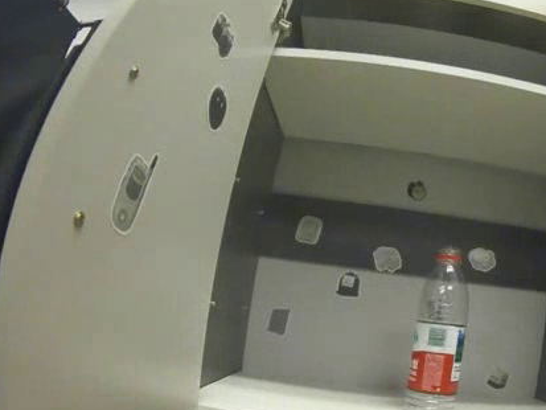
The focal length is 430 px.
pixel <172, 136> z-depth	30.0 cm
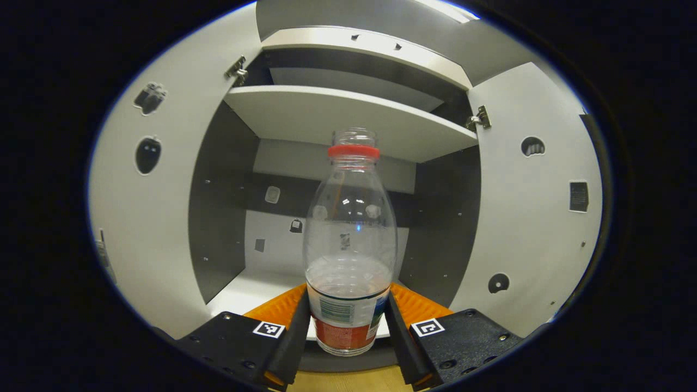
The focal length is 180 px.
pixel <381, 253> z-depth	9.2 cm
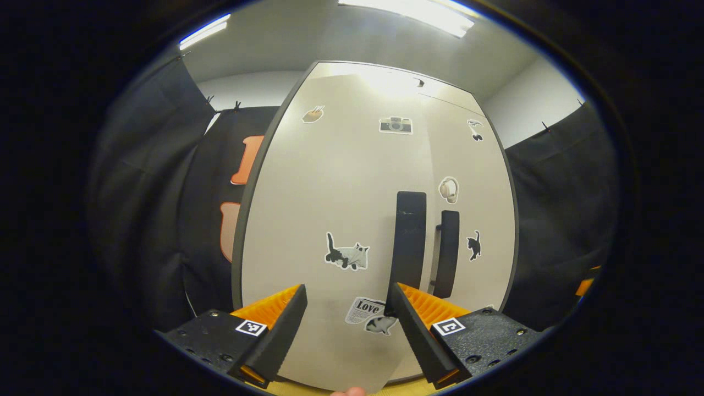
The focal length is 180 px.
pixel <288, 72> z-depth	128.8 cm
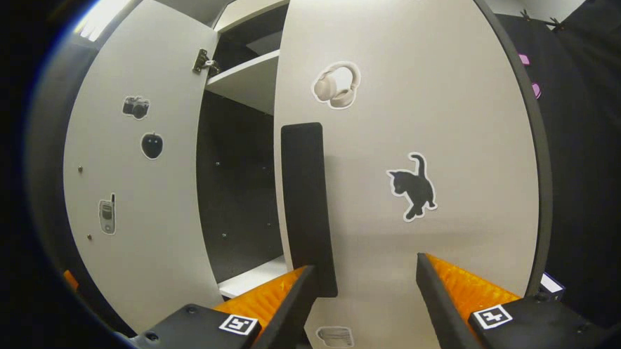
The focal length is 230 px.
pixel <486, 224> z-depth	14.2 cm
